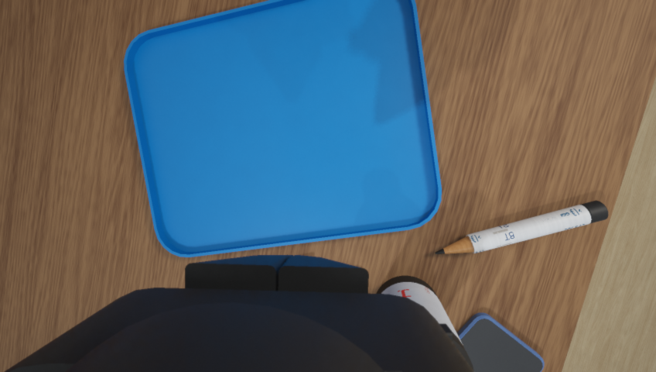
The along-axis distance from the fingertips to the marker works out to 8.8 cm.
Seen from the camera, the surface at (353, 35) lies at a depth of 25.5 cm.
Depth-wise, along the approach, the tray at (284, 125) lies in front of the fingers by 12.9 cm.
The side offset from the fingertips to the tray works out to 2.1 cm left.
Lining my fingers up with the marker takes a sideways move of 17.8 cm right.
